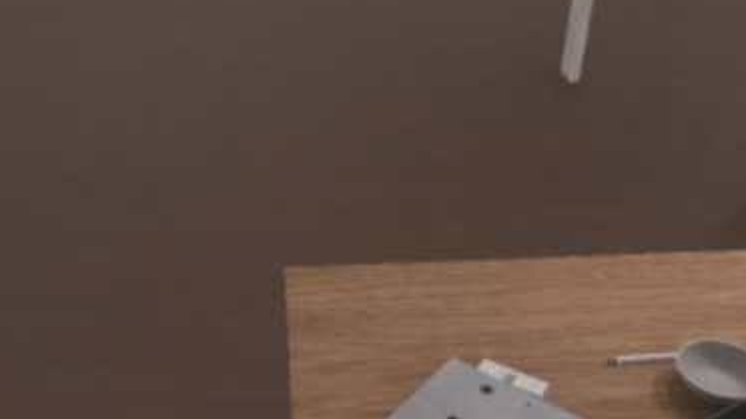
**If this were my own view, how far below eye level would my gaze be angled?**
31 deg.

